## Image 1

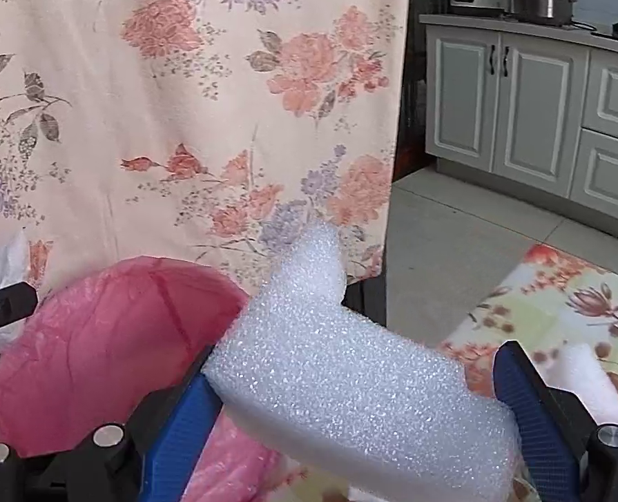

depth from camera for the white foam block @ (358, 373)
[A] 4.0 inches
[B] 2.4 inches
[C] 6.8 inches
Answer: A
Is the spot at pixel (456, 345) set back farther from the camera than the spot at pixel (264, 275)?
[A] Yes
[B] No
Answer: B
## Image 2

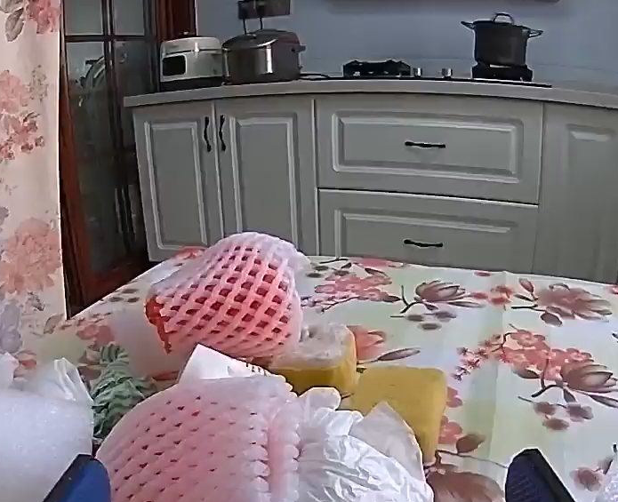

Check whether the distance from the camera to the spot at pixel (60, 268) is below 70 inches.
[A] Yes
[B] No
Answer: A
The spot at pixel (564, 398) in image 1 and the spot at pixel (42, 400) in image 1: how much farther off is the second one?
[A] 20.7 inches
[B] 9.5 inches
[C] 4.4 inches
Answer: B
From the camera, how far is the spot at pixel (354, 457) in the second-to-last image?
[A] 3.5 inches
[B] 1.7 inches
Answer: A
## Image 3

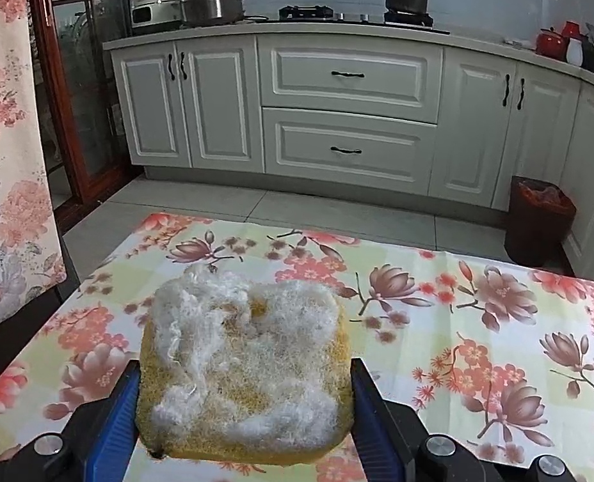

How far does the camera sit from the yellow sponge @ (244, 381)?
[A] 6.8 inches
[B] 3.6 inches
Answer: B
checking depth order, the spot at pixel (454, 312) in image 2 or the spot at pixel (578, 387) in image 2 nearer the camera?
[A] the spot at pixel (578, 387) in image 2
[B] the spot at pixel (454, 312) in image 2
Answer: A
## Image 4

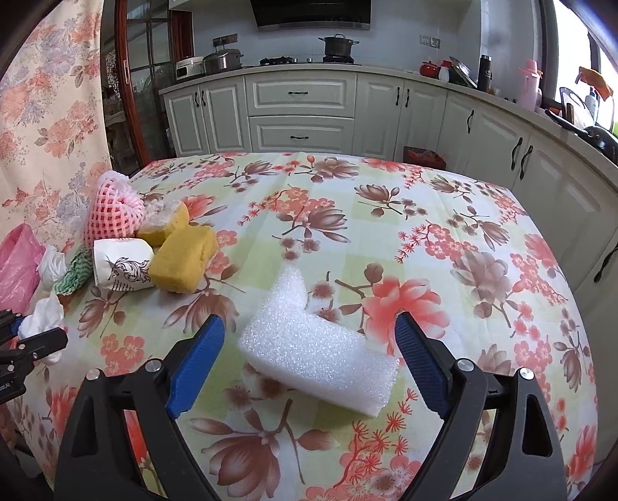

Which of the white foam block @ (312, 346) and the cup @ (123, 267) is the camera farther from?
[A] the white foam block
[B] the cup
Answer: B
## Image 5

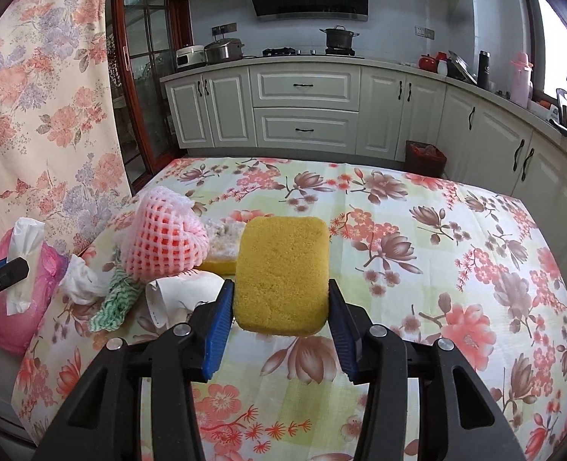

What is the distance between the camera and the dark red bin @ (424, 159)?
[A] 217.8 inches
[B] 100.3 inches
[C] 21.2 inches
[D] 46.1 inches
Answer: D
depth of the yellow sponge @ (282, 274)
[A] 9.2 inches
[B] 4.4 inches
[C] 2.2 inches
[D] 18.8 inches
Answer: B
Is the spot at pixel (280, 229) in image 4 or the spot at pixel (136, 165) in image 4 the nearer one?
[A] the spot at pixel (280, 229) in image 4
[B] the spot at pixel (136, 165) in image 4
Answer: A
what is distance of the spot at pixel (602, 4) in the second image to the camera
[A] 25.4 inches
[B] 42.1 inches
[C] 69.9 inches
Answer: C
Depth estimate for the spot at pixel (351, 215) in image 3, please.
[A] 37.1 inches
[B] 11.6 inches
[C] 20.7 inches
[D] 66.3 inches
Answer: D
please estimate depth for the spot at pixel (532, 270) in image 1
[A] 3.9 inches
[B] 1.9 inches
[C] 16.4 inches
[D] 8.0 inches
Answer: C
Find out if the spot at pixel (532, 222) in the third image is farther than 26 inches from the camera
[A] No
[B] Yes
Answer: B
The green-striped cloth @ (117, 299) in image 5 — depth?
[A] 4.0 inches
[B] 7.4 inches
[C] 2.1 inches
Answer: B
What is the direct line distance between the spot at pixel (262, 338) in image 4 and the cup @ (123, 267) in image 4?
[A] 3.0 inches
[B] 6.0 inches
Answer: B
